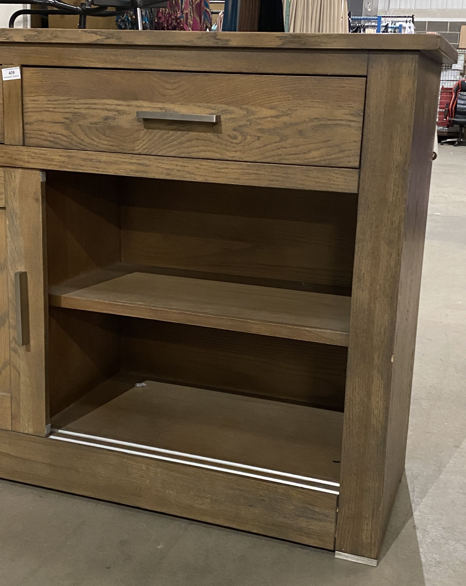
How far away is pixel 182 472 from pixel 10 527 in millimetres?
343

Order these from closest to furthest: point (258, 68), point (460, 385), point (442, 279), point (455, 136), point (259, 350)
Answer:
point (258, 68), point (259, 350), point (460, 385), point (442, 279), point (455, 136)

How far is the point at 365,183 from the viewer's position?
3.45ft

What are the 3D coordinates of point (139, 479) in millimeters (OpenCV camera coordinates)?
(-183, 366, 1313)

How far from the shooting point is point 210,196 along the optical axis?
158 centimetres

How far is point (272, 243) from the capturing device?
157 cm

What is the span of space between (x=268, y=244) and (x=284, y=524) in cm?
64

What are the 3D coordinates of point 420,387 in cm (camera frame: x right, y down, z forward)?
(57, 28, 202)

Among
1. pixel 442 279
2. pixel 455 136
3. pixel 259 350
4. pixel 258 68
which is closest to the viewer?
pixel 258 68

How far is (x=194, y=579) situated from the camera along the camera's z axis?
1.16 metres

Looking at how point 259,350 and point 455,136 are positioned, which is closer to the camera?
point 259,350

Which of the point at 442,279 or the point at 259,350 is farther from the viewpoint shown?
the point at 442,279

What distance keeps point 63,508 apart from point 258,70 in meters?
0.92

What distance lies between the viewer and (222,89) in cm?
110

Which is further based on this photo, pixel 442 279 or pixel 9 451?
pixel 442 279

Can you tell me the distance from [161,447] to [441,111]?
9.77 m

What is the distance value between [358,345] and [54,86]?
0.71m

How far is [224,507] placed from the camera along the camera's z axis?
127 centimetres

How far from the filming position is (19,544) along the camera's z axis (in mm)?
1230

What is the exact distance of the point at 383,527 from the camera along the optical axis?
1249 millimetres

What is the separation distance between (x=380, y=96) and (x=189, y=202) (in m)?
0.68

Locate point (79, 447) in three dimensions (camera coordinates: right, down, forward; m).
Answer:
(-0.31, 0.31, 1.34)

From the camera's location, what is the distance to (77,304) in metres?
1.32
